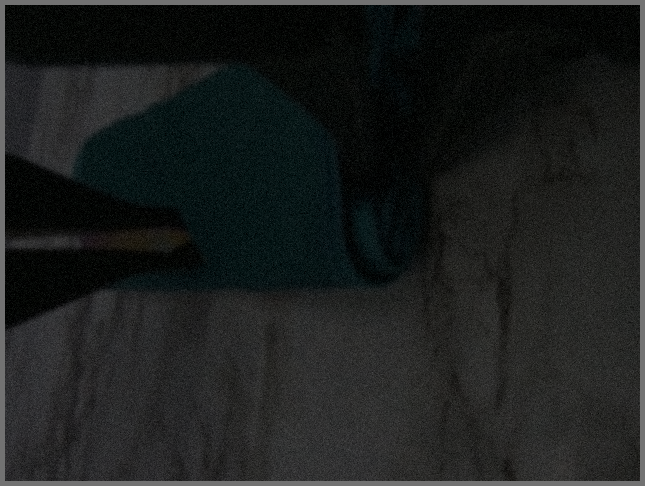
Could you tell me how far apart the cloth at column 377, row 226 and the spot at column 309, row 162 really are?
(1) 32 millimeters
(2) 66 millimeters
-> 1
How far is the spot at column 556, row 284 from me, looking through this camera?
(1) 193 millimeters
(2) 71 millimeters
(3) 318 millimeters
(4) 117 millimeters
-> 4
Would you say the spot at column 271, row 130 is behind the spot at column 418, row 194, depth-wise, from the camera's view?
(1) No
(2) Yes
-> 2
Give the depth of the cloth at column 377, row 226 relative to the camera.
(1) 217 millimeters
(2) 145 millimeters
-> 2
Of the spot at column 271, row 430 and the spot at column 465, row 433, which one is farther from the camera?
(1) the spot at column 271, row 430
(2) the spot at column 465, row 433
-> 1
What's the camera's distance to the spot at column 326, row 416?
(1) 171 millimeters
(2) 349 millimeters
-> 1
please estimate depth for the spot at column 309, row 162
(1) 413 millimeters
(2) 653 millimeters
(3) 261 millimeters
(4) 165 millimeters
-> 4
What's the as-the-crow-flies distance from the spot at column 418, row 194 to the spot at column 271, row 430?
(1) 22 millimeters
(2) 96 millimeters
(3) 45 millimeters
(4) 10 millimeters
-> 2
